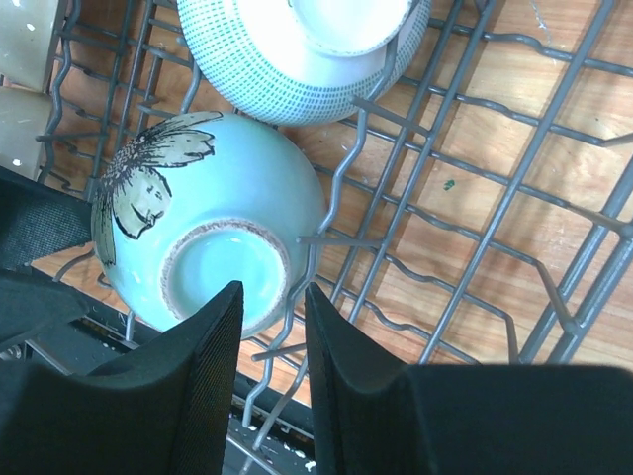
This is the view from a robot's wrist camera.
* **the white bowl near x=4, y=29 lateral position vs fingertips:** 0.146 m left
* **the blue-and-white bowl near x=289, y=53 distance (gripper tips):** 0.085 m
* **forward distance from the fingertips along the gripper's pointing direction to the celadon bowl near x=211, y=200:** 0.037 m
* **L/R of the dish rack near x=129, y=48 w.r.t. gripper:** left
* **sideways offset of the celadon bowl near x=211, y=200 from fingertips:** 0.025 m left
